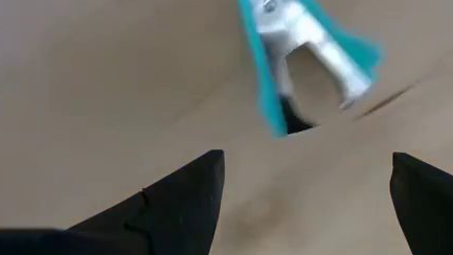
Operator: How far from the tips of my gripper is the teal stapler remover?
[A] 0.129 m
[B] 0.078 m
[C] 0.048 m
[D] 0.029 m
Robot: C
